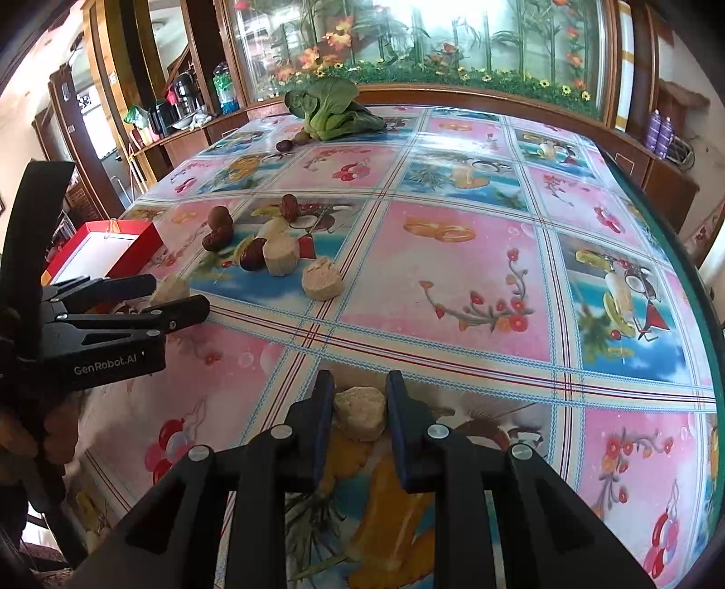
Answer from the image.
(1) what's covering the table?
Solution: a colourful patterned tablecloth with fruit and flower pictures
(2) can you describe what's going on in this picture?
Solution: two black grippers are reaching over a big table, and the nearer one has a small pale chunk between its jaws. more pale chunks and some dark brown, date-like pieces are scattered on the table, with a leafy green vegetable further back. there's also a red box with a white inside off to the left.
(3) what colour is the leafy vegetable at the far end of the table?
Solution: green
(4) Which of these is closer to the viewer: the pale fruit chunk at (360, 413) or the spot at (406, 123)?
Solution: The pale fruit chunk at (360, 413) sits closer.
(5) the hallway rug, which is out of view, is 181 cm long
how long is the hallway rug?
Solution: 181 cm
